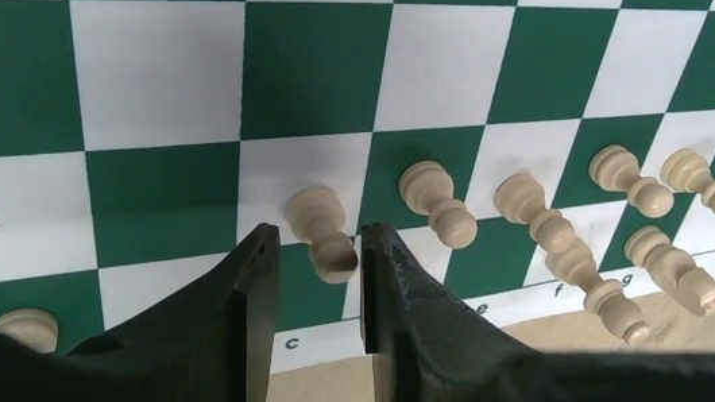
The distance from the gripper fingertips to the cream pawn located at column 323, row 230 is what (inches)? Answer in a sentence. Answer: The gap is 0.4 inches.
